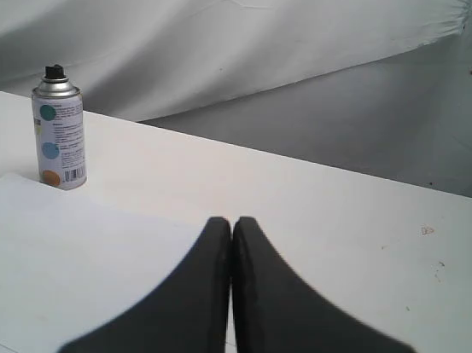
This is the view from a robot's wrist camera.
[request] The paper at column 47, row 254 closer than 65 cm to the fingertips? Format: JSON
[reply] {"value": true}
